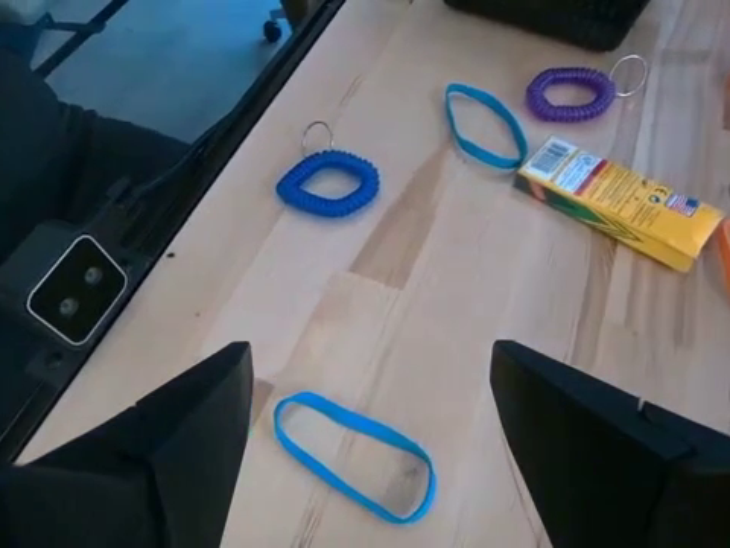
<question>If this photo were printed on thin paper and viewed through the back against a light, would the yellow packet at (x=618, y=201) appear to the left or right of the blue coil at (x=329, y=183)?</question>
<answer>left</answer>
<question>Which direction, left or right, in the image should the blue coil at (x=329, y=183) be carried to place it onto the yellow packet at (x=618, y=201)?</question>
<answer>right</answer>
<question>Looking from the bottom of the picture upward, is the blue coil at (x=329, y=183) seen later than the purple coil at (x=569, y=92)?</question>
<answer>no</answer>
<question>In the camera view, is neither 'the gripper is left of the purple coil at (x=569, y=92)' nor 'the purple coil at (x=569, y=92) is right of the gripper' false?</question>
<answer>yes</answer>
